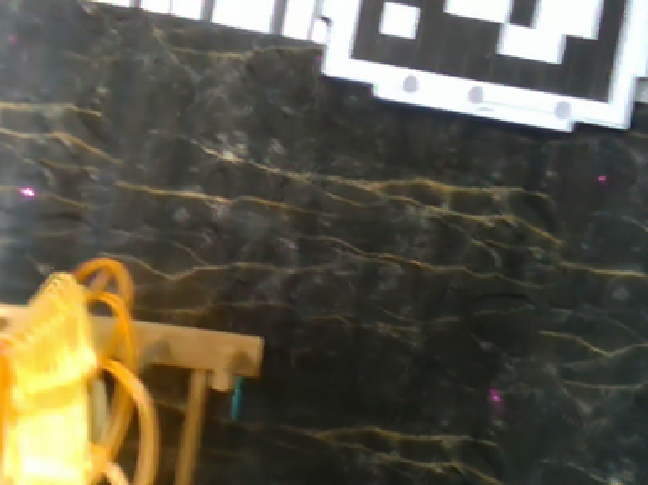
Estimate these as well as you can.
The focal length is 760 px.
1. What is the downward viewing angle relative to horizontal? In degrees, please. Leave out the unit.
89
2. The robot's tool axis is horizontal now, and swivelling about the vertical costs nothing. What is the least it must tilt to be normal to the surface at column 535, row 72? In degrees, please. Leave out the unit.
89
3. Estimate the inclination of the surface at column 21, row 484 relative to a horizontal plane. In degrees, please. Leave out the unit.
36
